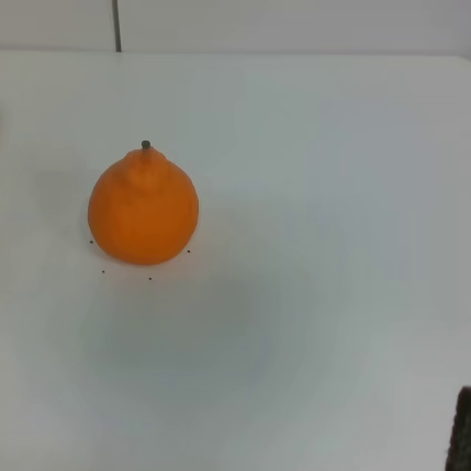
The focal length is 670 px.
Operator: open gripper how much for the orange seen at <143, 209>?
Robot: 8.1 centimeters
